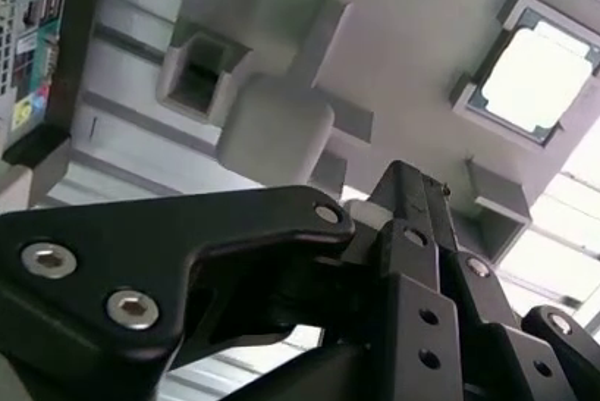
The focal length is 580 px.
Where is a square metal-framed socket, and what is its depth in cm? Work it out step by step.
Pixel: (536, 74)
Opposite edges: (498, 131), (566, 17)
Size in pixels = sqrt((566 - 498)**2 + (131 - 17)**2) = 133 px
Actual size ~ 6.3 cm
Depth = focal length * actual size / size in pixels = 580 * 6.3 / 133 = 27.5 cm
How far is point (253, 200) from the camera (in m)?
0.108
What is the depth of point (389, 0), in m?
0.282
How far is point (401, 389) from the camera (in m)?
0.076
